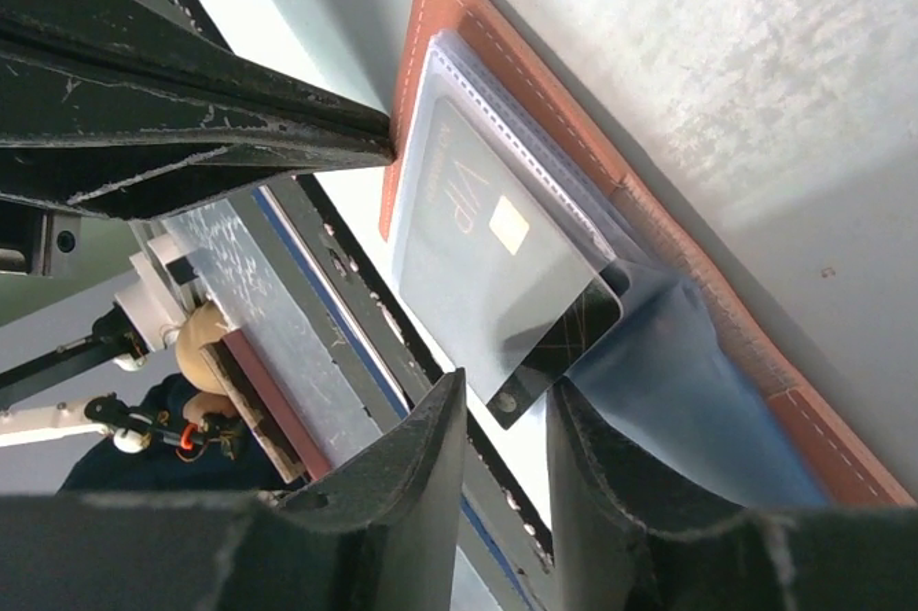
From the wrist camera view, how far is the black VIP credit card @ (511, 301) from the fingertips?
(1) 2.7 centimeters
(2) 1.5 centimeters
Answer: (1)
